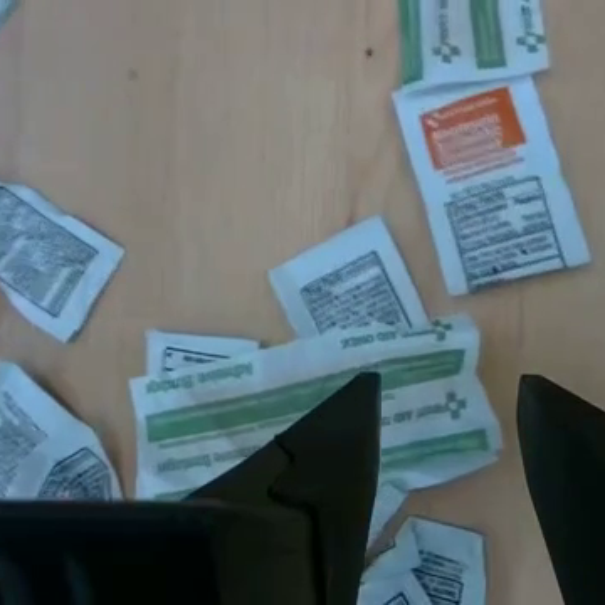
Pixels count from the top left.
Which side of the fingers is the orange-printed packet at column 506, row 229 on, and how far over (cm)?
1.7 to the right
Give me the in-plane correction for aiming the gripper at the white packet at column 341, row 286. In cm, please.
2.1 to the left, 1.5 up
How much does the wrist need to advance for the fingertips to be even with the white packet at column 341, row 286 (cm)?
2.9
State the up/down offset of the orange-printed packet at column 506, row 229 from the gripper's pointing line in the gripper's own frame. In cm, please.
2.9 up
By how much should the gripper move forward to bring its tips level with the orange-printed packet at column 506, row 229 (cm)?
2.7
